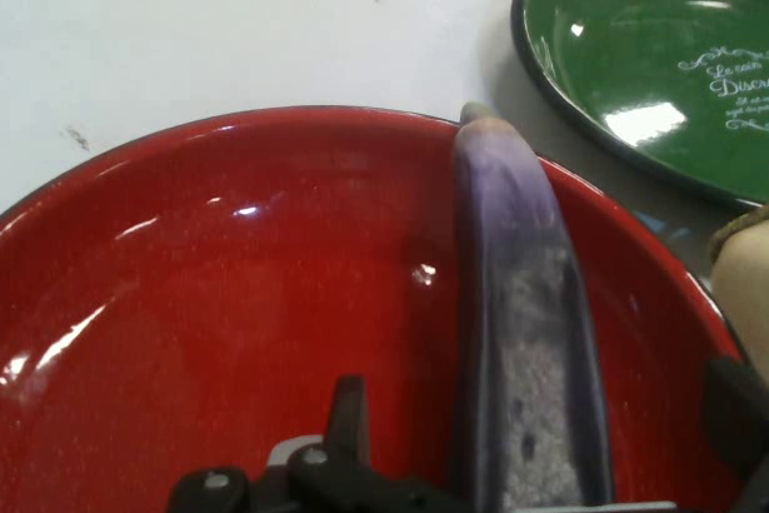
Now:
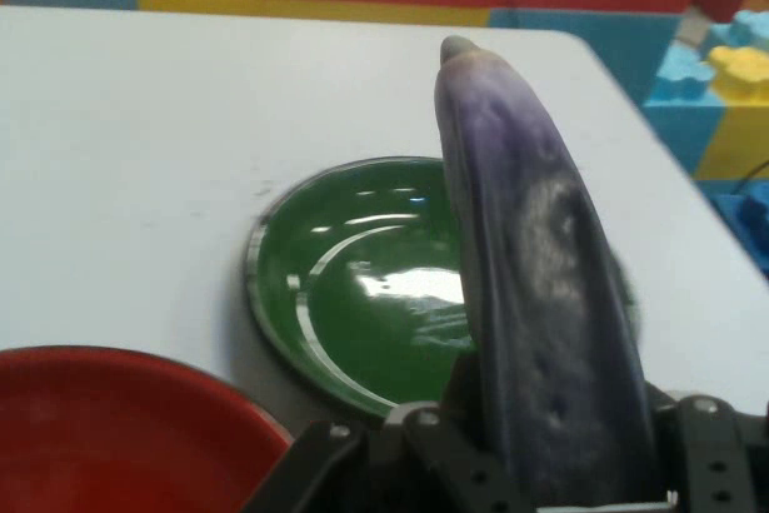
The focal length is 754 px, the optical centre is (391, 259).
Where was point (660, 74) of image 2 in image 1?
out of view
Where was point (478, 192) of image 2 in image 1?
moved
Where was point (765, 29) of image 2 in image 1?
out of view
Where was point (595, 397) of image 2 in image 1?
moved
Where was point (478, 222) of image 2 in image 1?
moved
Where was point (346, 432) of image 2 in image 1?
on the gripper
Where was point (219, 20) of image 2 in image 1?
out of view
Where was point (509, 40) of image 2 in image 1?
out of view
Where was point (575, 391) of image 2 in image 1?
moved
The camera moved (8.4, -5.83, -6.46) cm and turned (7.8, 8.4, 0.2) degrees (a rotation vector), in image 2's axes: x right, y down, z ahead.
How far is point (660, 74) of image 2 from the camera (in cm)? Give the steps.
Same point in image 1: out of view, so can't triangulate
Depth ≈ 123.3 cm
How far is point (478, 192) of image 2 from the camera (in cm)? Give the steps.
Same point in image 1: it moved, so can't triangulate
Depth ≈ 16.3 cm
